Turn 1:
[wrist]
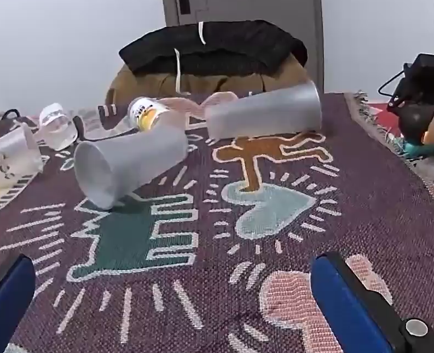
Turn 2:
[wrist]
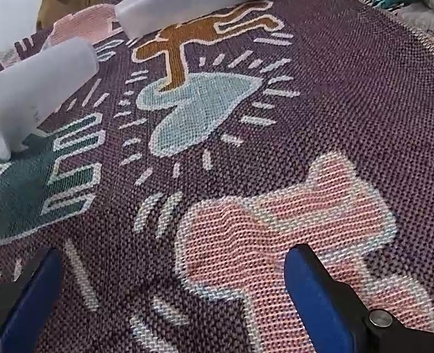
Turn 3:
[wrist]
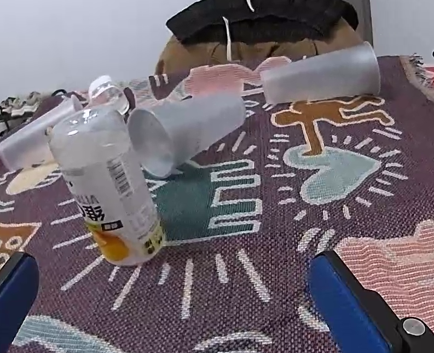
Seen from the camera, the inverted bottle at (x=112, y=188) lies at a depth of 240 mm.
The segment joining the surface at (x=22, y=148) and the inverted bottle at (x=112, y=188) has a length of 326 mm.
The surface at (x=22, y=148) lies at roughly 467 mm from the camera.
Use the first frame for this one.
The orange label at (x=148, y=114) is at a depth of 534 mm.
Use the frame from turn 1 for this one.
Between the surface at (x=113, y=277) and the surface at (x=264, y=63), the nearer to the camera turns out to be the surface at (x=113, y=277).
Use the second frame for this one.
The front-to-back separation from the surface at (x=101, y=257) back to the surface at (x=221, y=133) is 48 mm.
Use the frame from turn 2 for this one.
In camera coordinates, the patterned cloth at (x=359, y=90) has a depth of 225 mm.
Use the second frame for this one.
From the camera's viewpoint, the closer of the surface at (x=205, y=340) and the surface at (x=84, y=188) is the surface at (x=205, y=340).
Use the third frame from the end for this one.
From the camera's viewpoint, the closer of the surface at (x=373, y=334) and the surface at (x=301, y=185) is the surface at (x=373, y=334).
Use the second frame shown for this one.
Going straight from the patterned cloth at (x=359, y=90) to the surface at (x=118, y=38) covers 350 mm.
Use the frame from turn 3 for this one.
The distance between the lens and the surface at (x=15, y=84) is 1970 mm.
